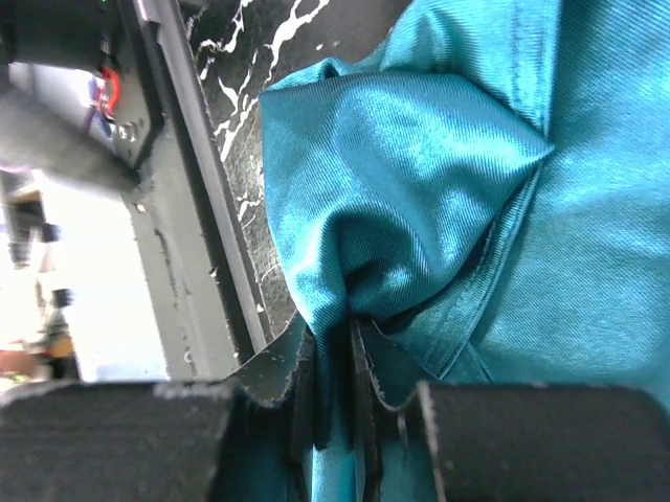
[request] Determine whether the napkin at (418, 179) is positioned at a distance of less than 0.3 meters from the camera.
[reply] yes
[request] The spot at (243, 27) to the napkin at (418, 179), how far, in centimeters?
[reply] 13.7
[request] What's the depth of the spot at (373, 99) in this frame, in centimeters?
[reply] 10.4
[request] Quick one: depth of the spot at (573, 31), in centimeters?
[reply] 8.9
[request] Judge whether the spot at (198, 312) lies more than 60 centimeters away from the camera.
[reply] no
